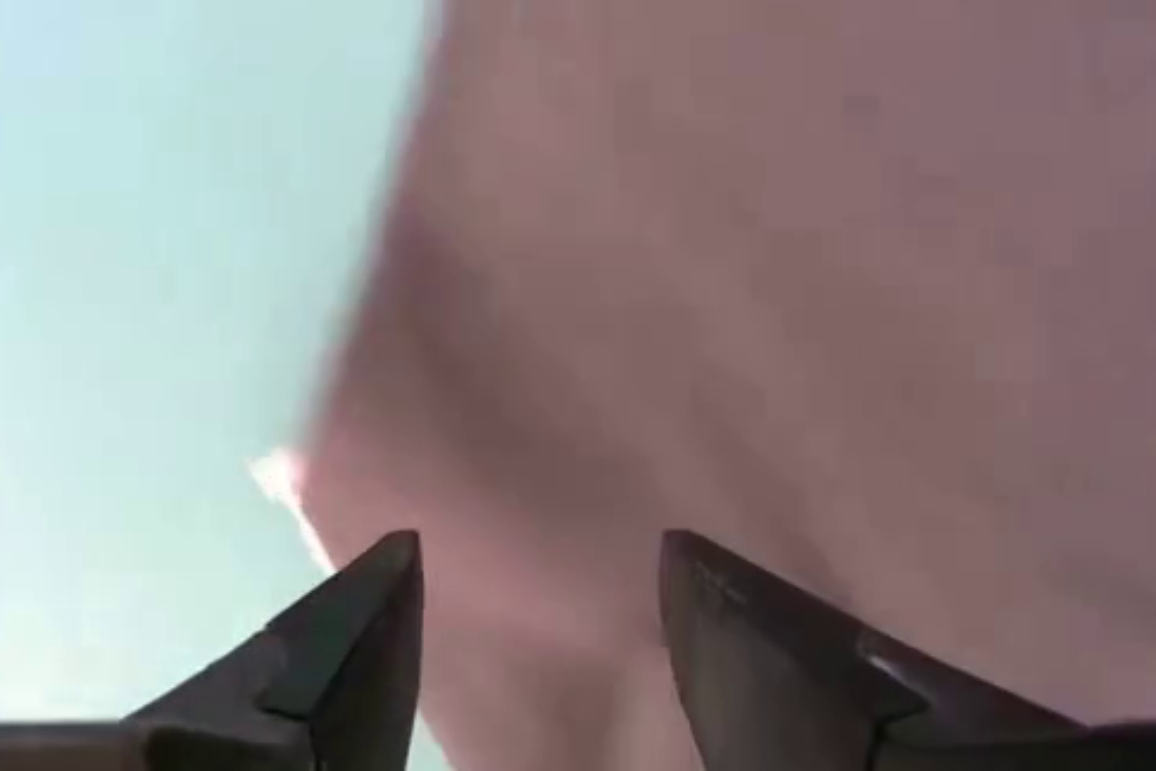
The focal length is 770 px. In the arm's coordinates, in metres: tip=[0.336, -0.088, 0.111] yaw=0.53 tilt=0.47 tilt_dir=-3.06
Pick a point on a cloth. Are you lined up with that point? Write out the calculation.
Cloth: pixel (771, 286)
Spot straight below the gripper: (667, 455)
Offset right in the picture ~ 0.023 m
Offset up in the picture ~ 0.042 m
Picture right, in the arm's axes = (cos(yaw), sin(yaw)) = (cos(0.53), sin(0.53)) = (0.863, 0.506)
Picture up, in the arm's axes = (-sin(yaw), cos(yaw)) = (-0.506, 0.863)
Move = offset right * picture right + offset up * picture up = 0.023 * (0.863, 0.506) + 0.042 * (-0.506, 0.863) = (-0.001, 0.048) m
New position = tip + move = (0.336, -0.088) + (-0.001, 0.048) = (0.335, -0.040) m
Distance to move = sqrt((-0.001)**2 + 0.048**2) = 0.048 m
Lined up (within 0.02 m)? 0.048 >= 0.02, so no
